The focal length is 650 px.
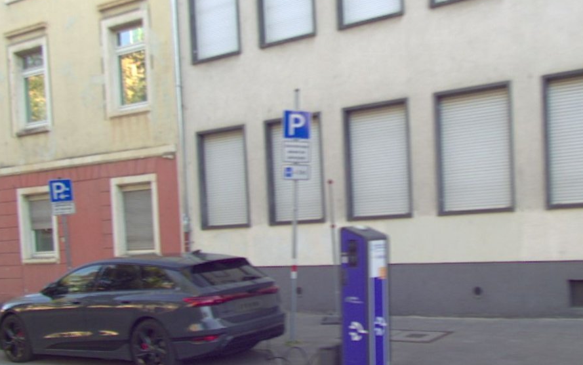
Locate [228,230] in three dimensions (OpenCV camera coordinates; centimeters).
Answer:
(-132, 98, 1388)

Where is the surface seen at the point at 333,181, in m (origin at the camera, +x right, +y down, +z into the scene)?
(0.80, -0.01, 12.37)

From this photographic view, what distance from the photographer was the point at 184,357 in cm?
784

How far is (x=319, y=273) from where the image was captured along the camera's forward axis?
12433 millimetres

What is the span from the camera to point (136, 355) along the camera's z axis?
8.38m

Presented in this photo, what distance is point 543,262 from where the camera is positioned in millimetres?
10066

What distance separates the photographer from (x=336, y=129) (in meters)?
12.4

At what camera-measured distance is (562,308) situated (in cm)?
989

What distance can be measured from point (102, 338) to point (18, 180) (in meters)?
10.1

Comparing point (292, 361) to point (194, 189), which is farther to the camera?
point (194, 189)

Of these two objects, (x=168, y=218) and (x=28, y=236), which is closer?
(x=168, y=218)

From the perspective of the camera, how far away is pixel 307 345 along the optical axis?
32.2 feet

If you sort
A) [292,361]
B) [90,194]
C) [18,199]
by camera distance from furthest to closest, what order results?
[18,199], [90,194], [292,361]

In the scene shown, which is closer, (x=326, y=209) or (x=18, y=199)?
(x=326, y=209)

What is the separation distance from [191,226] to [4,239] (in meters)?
6.37

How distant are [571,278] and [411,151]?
339cm

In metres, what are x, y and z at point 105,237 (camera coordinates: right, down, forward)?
(-4.37, 1.28, 15.72)

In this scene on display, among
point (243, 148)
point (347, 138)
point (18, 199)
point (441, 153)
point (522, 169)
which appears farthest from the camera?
point (18, 199)

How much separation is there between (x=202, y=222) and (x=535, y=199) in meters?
7.05

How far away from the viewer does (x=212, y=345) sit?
25.5 ft

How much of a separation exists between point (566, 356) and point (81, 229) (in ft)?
39.5

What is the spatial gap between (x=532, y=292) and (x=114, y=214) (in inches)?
384

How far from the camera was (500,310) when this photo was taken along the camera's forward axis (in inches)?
412
